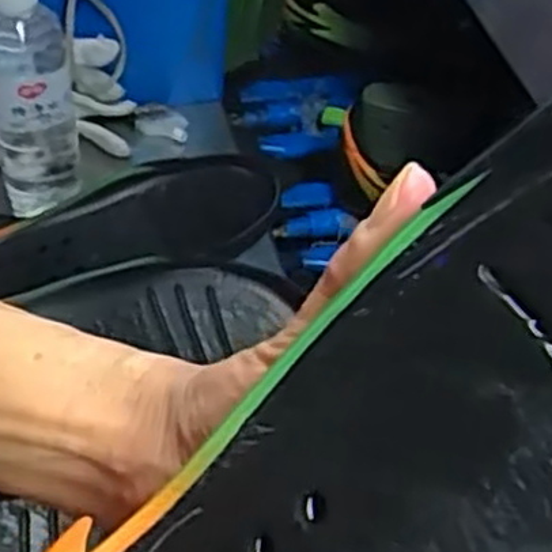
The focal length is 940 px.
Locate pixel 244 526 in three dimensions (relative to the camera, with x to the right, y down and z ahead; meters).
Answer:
(-0.008, 0.062, 0.235)

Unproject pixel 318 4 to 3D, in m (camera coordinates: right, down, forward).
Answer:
(0.041, -0.258, 0.891)

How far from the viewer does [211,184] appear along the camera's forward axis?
67.7cm

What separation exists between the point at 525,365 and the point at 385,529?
1.89 inches

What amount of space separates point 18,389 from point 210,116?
1.976 feet

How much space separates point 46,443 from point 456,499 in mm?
132

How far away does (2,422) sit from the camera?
28.4cm

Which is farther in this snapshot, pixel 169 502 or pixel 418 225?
pixel 169 502

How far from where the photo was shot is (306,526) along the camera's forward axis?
0.223 m

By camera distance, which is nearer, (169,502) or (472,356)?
(472,356)

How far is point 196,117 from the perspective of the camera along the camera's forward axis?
2.813ft

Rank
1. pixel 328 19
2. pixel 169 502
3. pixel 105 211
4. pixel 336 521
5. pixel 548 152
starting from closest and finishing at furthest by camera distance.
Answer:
pixel 548 152 < pixel 336 521 < pixel 169 502 < pixel 105 211 < pixel 328 19

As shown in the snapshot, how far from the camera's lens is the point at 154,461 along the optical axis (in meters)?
0.267

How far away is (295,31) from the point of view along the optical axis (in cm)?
91.4

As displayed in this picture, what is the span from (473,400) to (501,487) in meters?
0.020

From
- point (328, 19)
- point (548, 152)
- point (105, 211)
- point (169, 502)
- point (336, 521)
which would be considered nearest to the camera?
point (548, 152)

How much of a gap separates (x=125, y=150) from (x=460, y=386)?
628 mm

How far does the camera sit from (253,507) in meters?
0.234

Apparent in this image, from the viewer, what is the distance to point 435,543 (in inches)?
8.00

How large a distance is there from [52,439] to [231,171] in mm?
415

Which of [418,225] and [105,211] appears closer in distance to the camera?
[418,225]

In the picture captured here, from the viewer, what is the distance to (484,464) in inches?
8.01

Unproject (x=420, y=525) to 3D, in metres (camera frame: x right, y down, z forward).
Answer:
(0.031, 0.054, 0.207)
